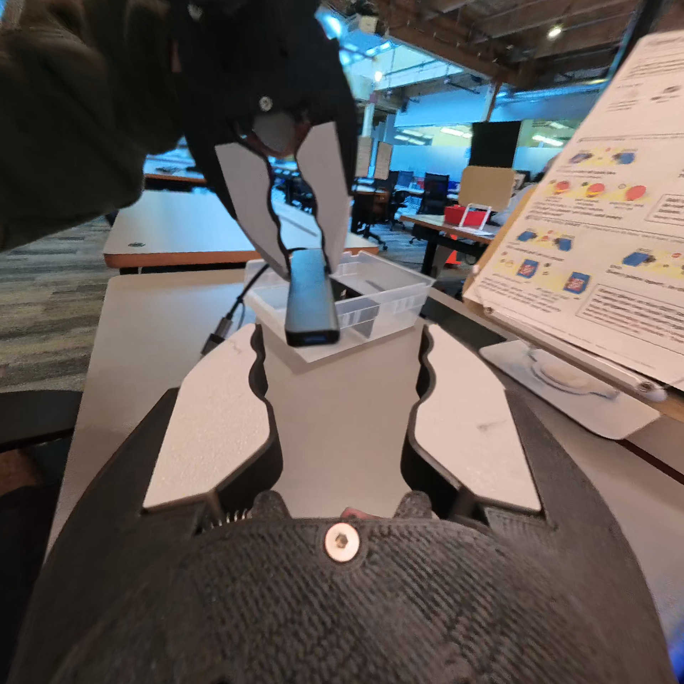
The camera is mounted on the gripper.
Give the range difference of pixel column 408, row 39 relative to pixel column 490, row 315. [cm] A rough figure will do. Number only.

442

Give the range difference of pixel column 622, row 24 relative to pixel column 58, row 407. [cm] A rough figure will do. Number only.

410

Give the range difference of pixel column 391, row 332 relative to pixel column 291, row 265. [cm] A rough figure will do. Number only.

34

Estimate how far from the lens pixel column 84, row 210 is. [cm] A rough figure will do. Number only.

24

